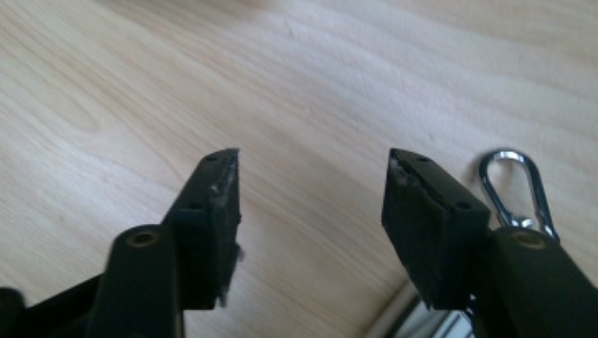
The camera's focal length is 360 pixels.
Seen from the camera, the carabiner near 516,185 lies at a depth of 15.2 cm.
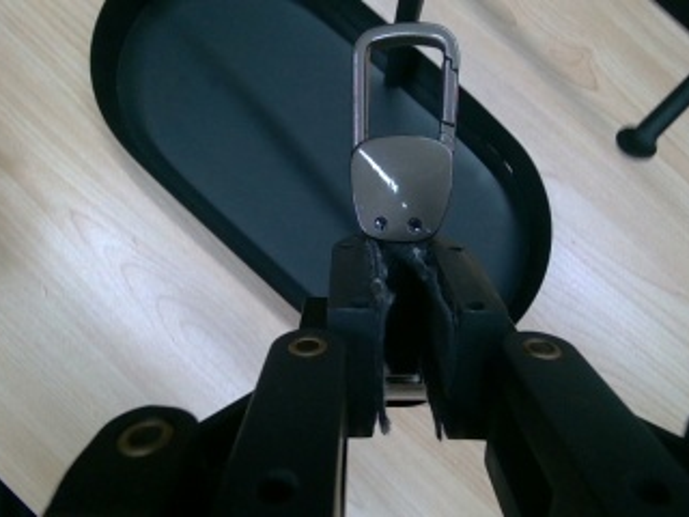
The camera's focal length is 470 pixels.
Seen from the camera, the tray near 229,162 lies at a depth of 28.8 cm.
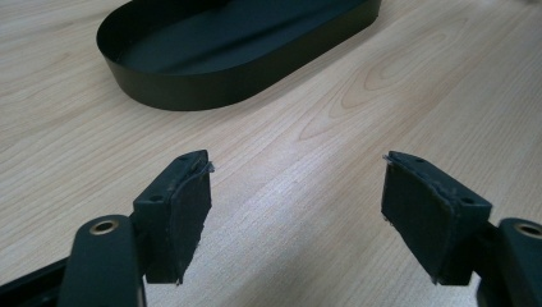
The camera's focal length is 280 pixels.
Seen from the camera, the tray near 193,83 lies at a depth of 18.3 cm.
